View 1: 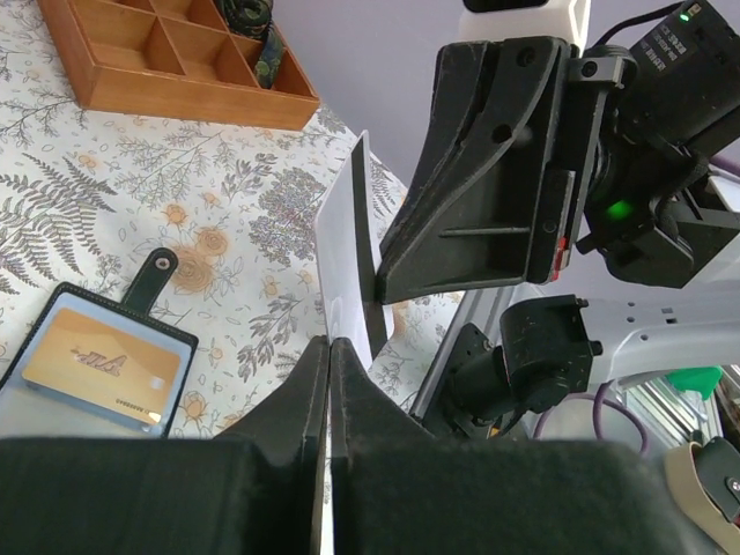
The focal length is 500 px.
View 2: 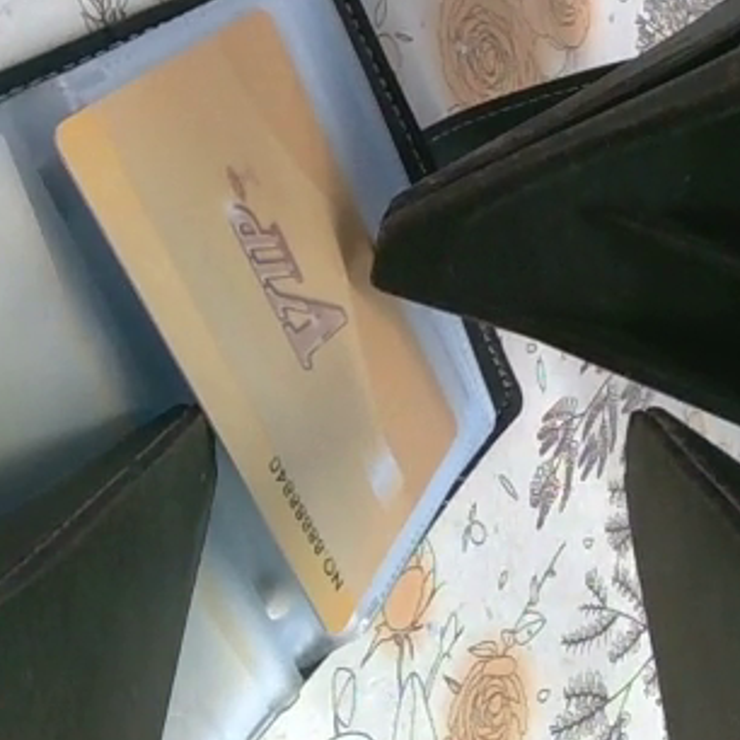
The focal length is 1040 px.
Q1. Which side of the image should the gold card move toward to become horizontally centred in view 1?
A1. right

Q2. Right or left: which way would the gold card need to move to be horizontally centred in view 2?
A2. right

